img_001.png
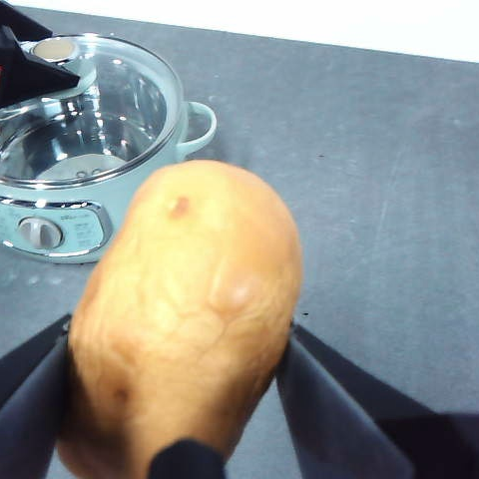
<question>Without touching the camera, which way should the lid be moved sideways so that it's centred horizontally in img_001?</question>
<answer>right</answer>
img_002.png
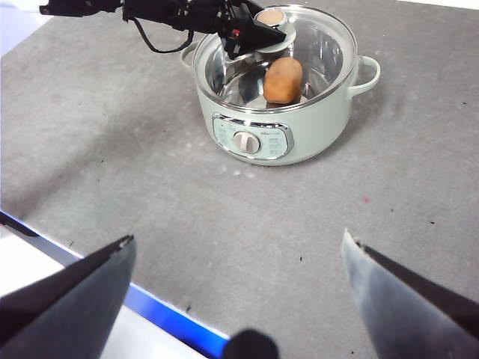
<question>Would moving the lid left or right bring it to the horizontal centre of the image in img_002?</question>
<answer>left</answer>
